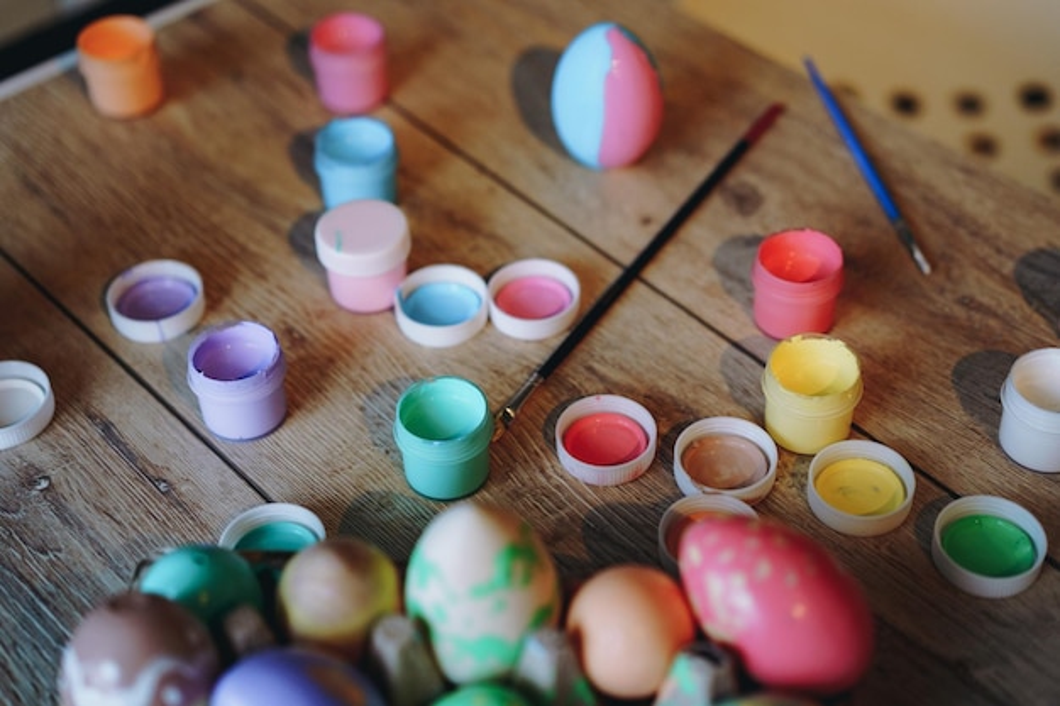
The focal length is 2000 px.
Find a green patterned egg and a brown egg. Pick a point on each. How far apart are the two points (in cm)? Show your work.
Green patterned egg: pixel (480, 590), depth ≈ 55.6 cm
Brown egg: pixel (629, 628), depth ≈ 56.0 cm
Offset in the image plane ≈ 4.3 cm
Depth offset = 56.0 - 55.6 = 0.4 cm
Total distance = √(offset in the image plane² + depth offset²) = √(4.3² + 0.4²) = 4.3 cm
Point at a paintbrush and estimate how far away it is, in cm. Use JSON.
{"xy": [632, 270], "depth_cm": 73.0}
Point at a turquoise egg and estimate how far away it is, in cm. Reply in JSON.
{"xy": [607, 97], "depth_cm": 74.6}
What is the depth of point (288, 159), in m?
0.781
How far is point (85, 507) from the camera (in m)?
0.650
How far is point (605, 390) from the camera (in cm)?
68.9
